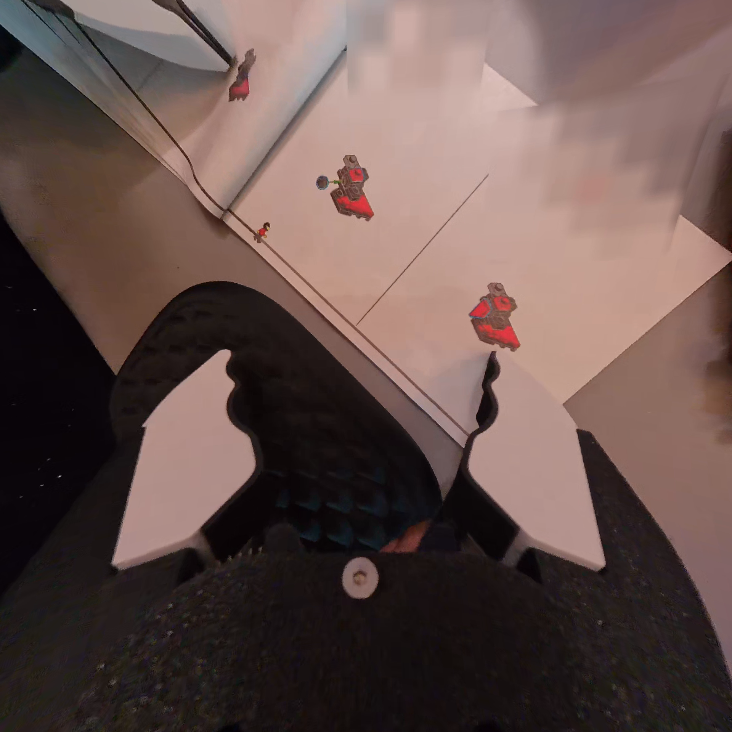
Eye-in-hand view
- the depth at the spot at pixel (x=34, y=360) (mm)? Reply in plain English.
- Depth: 178 mm.
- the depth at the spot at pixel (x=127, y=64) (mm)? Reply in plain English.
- Depth: 164 mm.
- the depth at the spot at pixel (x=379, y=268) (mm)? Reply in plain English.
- Depth: 148 mm.
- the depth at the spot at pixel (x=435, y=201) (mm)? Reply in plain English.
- Depth: 140 mm.
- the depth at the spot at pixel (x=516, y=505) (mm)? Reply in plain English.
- Depth: 64 mm.
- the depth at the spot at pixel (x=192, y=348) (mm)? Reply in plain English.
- Depth: 154 mm.
